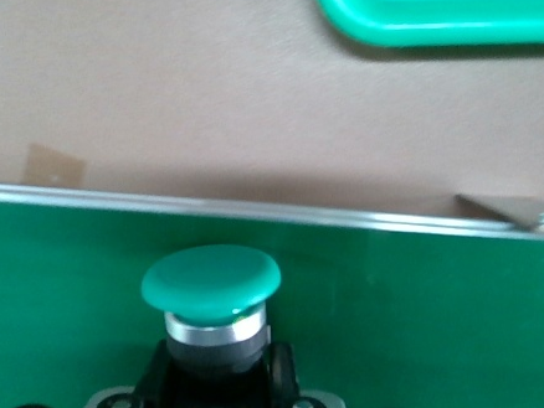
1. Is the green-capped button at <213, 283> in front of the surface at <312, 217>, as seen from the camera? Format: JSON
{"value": true}
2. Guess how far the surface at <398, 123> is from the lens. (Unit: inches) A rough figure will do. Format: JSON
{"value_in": 8}
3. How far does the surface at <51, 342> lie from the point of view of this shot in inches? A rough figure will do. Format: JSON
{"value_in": 6}
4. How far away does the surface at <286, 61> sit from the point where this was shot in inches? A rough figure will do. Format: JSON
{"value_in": 8}
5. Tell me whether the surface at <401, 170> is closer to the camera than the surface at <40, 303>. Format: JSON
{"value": false}
